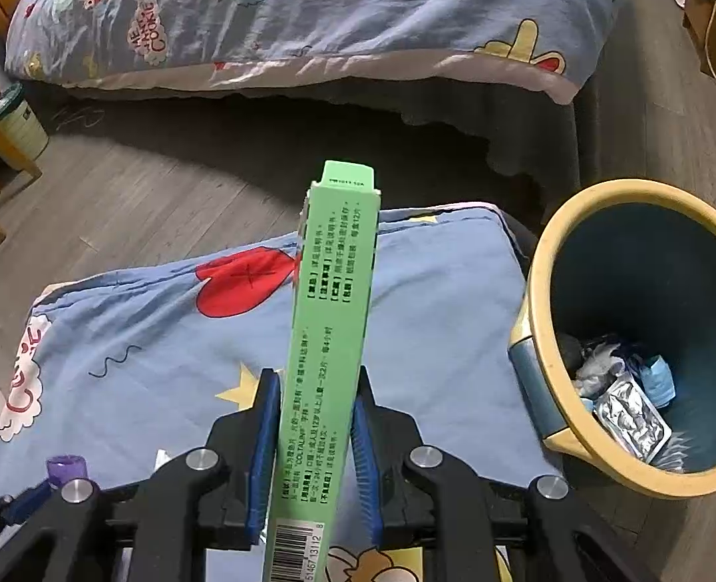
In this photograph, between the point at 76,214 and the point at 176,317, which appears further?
the point at 76,214

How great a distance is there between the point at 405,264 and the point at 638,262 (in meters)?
0.25

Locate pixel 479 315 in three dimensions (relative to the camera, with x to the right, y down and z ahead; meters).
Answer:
(0.089, 0.018, 0.291)

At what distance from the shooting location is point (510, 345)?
0.865ft

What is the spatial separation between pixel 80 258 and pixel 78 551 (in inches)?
36.76

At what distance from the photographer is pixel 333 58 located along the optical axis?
445 mm

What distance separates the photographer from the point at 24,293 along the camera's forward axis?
0.76 metres

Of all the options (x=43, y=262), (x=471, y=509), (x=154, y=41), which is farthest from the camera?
(x=43, y=262)

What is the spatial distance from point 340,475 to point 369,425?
0.069 ft

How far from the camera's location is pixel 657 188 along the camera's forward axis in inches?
11.37

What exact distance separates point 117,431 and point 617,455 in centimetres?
37.7

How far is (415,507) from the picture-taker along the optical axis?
2.78 inches

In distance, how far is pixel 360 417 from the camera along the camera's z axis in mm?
98

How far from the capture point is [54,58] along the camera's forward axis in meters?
0.89

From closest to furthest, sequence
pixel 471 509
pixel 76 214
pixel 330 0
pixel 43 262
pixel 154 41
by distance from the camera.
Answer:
pixel 471 509, pixel 330 0, pixel 154 41, pixel 43 262, pixel 76 214

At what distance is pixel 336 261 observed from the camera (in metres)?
0.10

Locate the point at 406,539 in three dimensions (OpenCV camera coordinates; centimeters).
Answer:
(1.0, 4.7, 6.7)

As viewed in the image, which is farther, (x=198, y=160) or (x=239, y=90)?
(x=198, y=160)

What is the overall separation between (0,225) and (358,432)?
57.87 inches

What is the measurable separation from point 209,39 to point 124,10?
30.7 cm

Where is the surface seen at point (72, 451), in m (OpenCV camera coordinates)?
(-0.253, 0.149, 0.283)

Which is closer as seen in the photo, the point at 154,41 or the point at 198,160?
the point at 154,41

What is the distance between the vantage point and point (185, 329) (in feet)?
1.09
